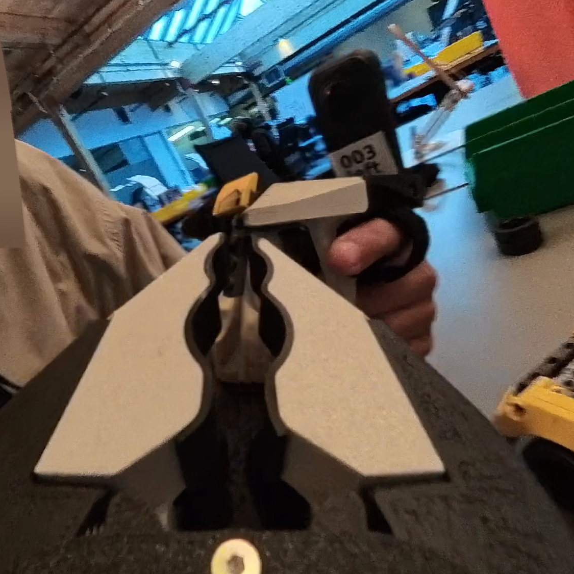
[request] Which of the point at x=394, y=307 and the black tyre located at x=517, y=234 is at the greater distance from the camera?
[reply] black tyre located at x=517, y=234
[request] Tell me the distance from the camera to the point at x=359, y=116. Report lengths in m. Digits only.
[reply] 0.262
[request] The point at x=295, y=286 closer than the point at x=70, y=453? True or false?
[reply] False
